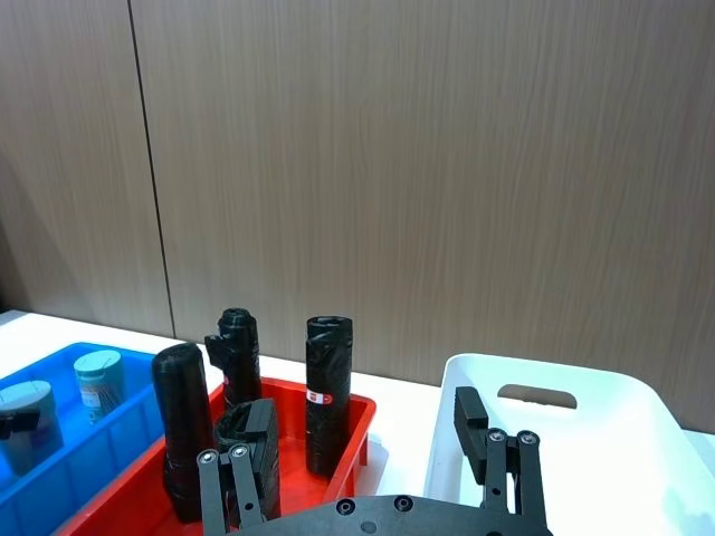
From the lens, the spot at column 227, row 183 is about 625 mm away.
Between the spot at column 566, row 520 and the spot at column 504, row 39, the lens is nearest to the spot at column 566, row 520.
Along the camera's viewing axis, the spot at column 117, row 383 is 513 mm out.
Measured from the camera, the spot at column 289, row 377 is 636 mm away.
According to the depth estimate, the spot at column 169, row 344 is 724 mm from the camera.
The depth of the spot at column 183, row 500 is 382 mm.
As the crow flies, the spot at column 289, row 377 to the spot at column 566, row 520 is 380 mm.
